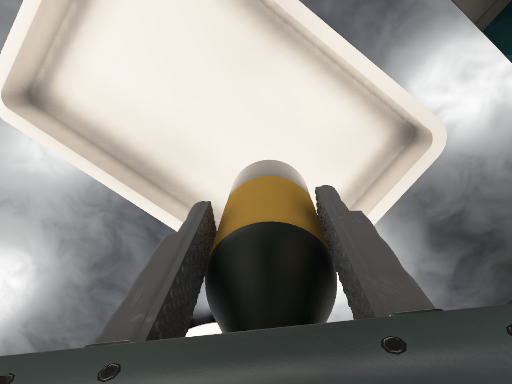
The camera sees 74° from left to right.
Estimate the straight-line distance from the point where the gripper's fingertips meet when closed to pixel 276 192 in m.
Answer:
0.01

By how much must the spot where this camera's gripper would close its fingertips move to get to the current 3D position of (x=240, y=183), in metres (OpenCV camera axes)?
(-0.017, -0.018, 0.039)

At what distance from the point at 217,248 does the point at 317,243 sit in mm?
49

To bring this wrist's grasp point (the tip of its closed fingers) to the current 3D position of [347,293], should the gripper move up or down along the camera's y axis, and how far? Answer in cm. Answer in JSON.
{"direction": "down", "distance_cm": 2.7}

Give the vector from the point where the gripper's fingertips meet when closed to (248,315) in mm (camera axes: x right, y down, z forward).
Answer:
(-8, 36, -78)

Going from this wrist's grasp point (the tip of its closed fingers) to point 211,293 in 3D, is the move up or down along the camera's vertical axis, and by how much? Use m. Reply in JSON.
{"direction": "down", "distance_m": 0.035}

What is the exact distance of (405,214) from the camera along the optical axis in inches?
19.26

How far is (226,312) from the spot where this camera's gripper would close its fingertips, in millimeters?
80

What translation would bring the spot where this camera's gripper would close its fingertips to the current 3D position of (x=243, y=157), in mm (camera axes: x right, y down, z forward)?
(-23, -60, 256)

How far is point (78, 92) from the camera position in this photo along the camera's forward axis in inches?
17.39

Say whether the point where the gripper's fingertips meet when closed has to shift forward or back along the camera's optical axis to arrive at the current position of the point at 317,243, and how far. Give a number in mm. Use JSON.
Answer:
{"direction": "back", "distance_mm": 46}

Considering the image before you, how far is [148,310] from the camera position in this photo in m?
0.11

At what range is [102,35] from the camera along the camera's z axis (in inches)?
16.47

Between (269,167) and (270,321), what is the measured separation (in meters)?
0.15

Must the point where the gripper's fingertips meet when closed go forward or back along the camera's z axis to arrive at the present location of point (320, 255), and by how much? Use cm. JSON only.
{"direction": "back", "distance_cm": 5.0}

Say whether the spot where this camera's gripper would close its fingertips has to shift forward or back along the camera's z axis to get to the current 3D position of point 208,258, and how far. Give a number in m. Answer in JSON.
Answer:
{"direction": "back", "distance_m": 0.032}

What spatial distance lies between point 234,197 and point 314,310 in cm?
10.3

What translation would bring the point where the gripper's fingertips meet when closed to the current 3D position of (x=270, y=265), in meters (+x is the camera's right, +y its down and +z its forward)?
(0.001, 0.019, -0.064)

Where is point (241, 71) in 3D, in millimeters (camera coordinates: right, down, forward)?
(-18, -153, 427)

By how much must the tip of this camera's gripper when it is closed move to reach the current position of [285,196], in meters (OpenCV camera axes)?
(0.012, -0.009, -0.007)
